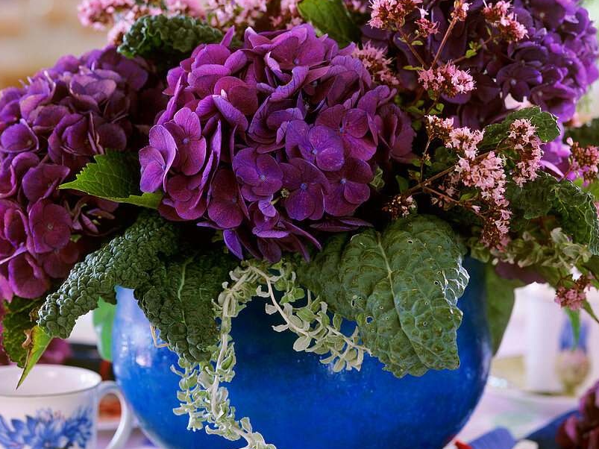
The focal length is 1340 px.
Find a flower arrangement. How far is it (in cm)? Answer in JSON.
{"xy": [310, 163], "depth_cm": 65.0}
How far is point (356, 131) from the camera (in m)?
0.660
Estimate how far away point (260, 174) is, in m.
0.650
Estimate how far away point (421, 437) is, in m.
0.748
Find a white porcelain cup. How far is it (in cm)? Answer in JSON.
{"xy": [30, 438], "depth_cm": 77.5}
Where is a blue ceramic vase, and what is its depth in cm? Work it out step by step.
Position in the image: (306, 410)
Opposite edges: (135, 410), (470, 414)
Size in the image = √((470 - 135)² + (414 - 410)²) = 335 px
Actual size ≈ 18.5 cm
Depth = focal length · actual size / size in the image = 1340 · 18.5 / 335 = 74.0 cm
